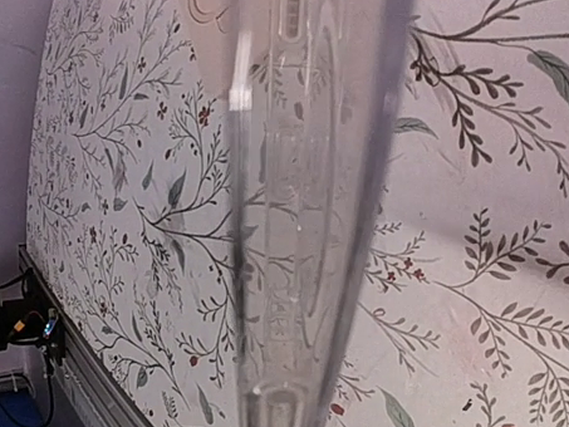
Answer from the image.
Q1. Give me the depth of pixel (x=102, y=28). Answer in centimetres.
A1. It's roughly 40.9 cm from the lens.

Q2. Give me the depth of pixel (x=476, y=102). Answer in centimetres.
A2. It's roughly 14.8 cm from the lens.

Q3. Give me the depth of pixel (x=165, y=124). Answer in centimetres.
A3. It's roughly 30.4 cm from the lens.

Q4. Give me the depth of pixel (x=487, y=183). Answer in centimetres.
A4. It's roughly 14.6 cm from the lens.

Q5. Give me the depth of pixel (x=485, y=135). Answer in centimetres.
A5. It's roughly 14.6 cm from the lens.

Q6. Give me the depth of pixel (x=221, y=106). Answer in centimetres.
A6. It's roughly 25.6 cm from the lens.

